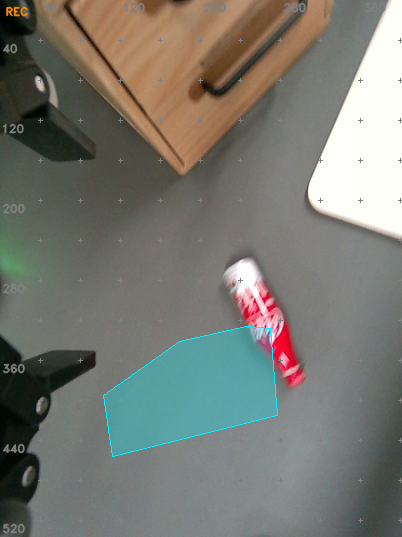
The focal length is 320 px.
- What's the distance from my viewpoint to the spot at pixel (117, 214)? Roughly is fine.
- Roughly 61cm
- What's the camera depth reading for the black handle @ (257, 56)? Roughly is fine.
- Roughly 42cm
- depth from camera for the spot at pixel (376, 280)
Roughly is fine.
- Roughly 46cm
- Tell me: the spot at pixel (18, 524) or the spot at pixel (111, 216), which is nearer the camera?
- The spot at pixel (18, 524)
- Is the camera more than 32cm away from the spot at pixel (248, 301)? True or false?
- True
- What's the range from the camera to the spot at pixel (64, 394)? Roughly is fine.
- Roughly 60cm
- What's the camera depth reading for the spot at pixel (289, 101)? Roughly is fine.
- Roughly 53cm
